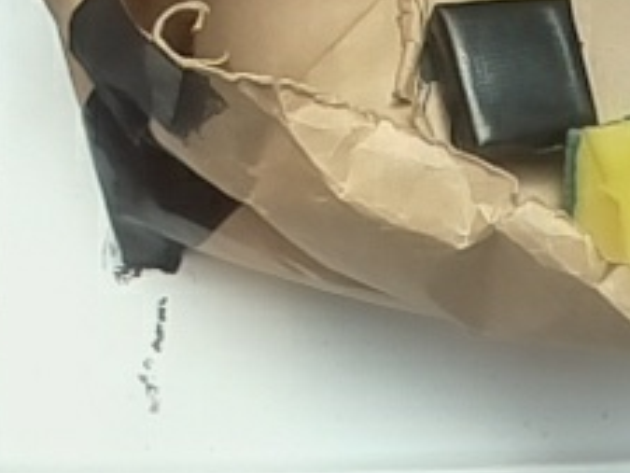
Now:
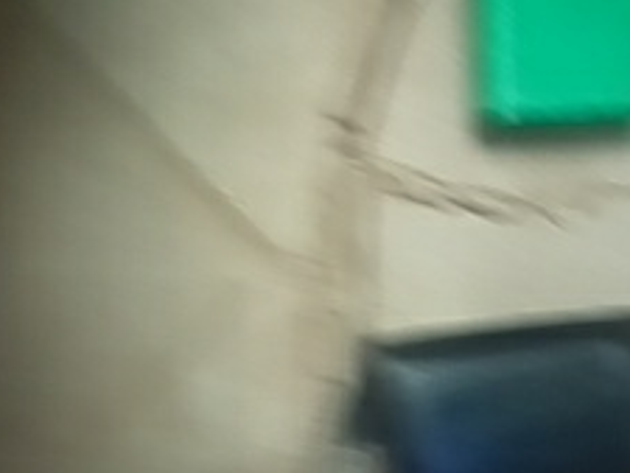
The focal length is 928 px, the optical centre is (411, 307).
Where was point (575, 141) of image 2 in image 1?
out of view
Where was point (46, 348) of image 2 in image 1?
[261, 42]
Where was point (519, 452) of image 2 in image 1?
[502, 56]
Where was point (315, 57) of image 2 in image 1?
out of view
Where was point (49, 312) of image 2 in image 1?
[261, 24]
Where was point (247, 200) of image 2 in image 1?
out of view
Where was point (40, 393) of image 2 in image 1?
[259, 64]
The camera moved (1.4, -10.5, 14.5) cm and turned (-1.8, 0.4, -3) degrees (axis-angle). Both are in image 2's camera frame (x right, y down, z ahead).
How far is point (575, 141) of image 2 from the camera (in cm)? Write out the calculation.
Same point in image 1: out of view, so can't triangulate
Depth: about 15.6 cm
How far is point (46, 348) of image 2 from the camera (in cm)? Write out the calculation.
Same point in image 1: (261, 42)
Lens distortion: small
With the camera's turn undone = (261, 42) rotated by (1.8, -0.4, 3) degrees = (268, 2)
Disparity in y = 2 - 348 = -346 px
Pixels from centre = 2 - 307 = -305 px
Depth = (focal length * move down - pixels from centre * move ahead) / disparity = (928 * (-10.5) - (-305) * 14.5) / (-346) = (-9744 - (-4422.5)) / (-346) = -5321.5 / (-346) = 15.4 cm
